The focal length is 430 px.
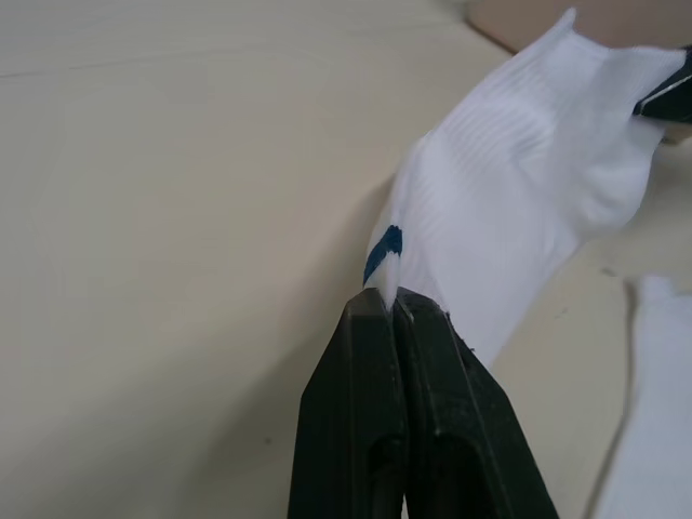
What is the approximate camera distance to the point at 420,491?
0.06m

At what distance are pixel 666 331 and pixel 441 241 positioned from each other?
0.488 feet

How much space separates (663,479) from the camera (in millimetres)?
154

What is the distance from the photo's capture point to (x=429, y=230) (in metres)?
0.12

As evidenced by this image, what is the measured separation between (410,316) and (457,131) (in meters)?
0.09

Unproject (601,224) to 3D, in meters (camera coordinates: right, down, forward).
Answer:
(0.103, -0.013, 0.173)

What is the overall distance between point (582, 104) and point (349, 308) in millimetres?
131

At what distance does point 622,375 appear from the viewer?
17.7 centimetres

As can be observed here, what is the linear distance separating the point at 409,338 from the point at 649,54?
0.15 m

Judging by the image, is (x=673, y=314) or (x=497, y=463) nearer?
(x=497, y=463)

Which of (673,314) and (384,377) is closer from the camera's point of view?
(384,377)

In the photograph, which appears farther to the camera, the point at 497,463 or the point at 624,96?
the point at 624,96

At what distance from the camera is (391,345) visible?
2.74 inches

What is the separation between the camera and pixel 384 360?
0.07 meters

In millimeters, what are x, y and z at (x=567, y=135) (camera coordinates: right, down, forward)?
(81, -45, 159)

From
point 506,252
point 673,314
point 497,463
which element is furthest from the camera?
point 673,314

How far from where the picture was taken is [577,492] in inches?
5.63

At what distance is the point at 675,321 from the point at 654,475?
86mm

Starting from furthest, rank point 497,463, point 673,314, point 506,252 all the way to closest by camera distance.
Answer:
point 673,314 > point 506,252 > point 497,463

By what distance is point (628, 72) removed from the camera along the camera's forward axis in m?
0.15

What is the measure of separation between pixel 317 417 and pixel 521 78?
0.14 m

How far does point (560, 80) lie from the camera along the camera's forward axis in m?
0.15

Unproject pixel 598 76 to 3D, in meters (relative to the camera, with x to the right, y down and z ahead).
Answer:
(0.090, -0.065, 0.154)
